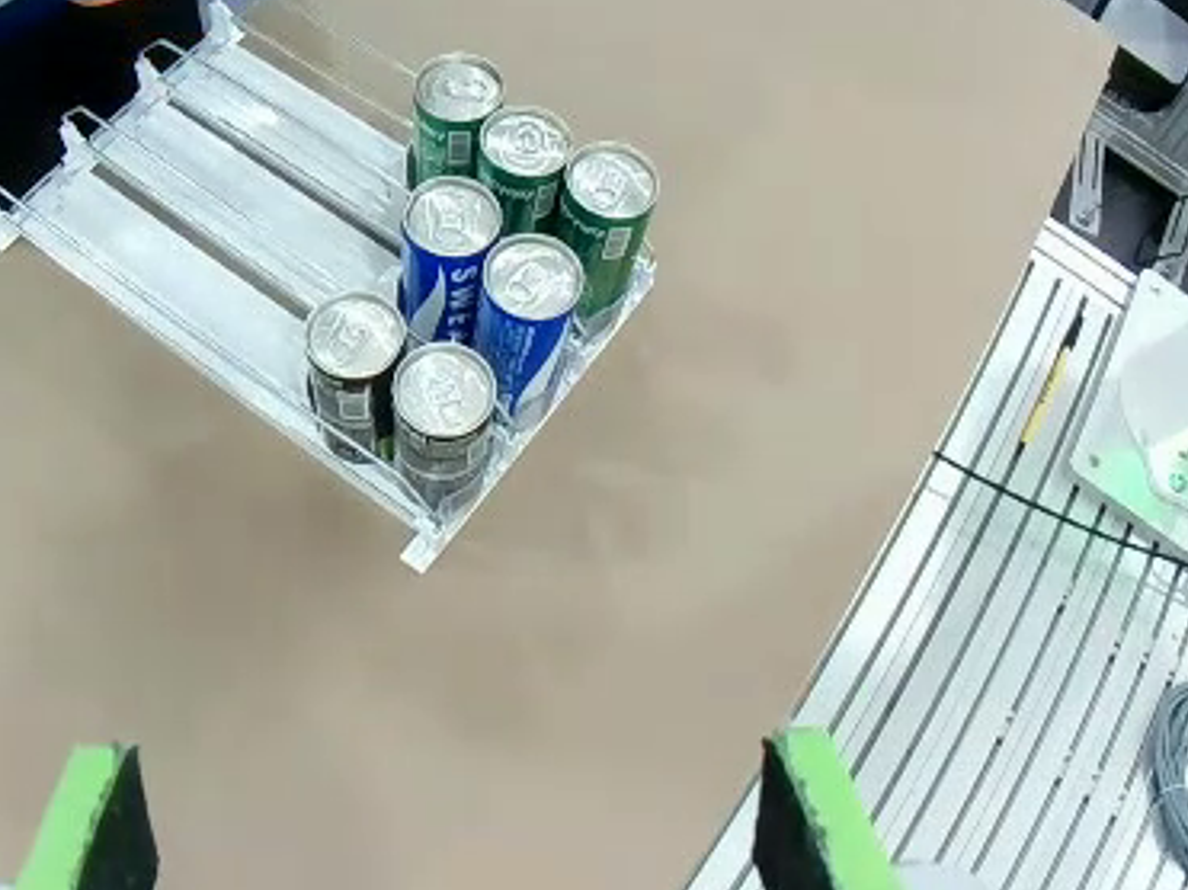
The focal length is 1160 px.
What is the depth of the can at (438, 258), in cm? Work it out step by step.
Physical span ≈ 4.1 cm
Endpoints: (405, 256), (482, 262)
Span in pixels = √((482 - 405)² + (262 - 256)²) = 77 px
Distance = focal length × physical span / span in pixels = 1160 × 4.1 / 77 = 61.8 cm
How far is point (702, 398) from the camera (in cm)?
71.8
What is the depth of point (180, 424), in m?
0.692
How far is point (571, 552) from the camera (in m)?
0.671
